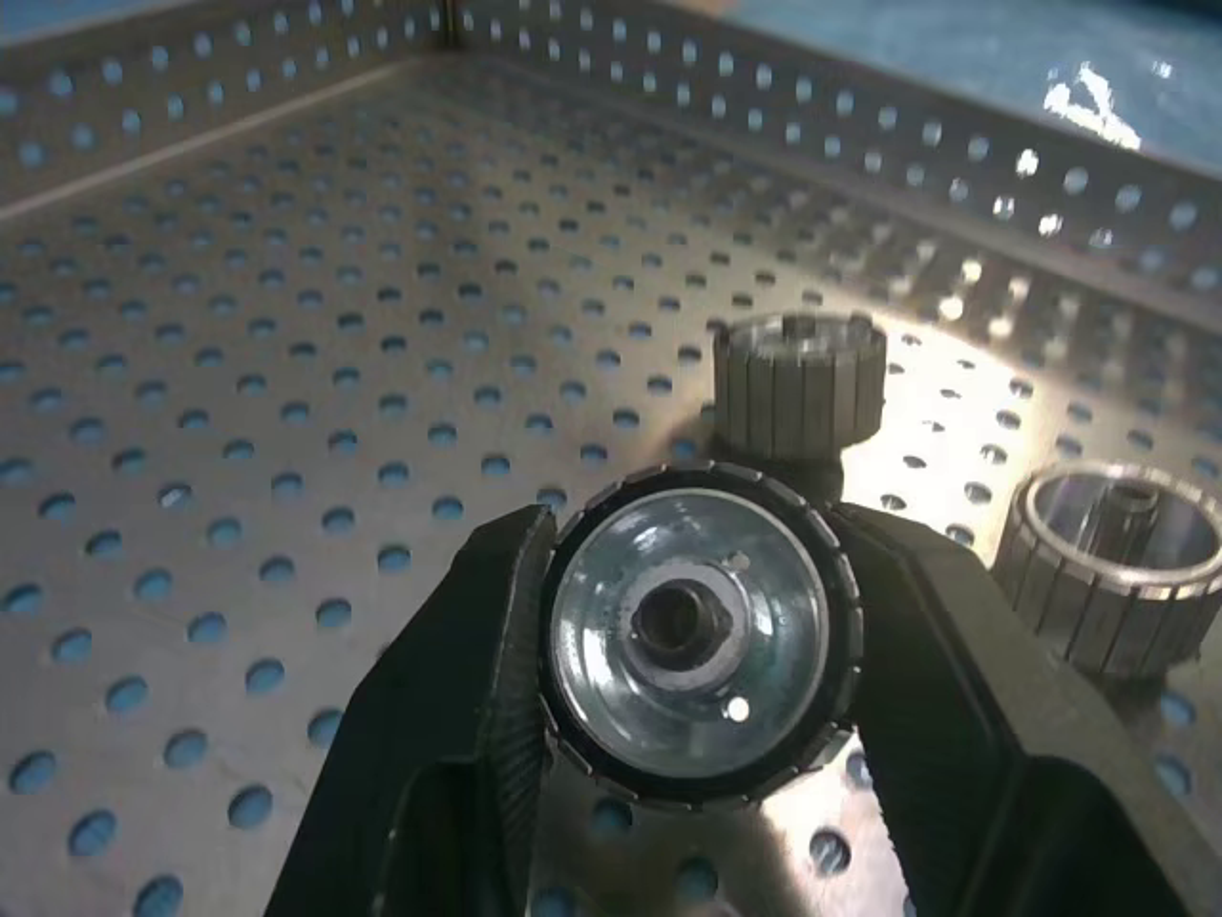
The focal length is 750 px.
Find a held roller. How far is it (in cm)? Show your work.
Position in the image: (692, 640)
Edges: (701, 465), (701, 805)
Size in the image = 805 - 465 = 340 px
Actual size ≈ 4.1 cm
Depth = focal length · actual size / size in the image = 750 · 4.1 / 340 = 9.0 cm
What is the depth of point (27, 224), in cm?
22.4
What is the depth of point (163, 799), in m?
0.117
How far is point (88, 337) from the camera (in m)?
0.194
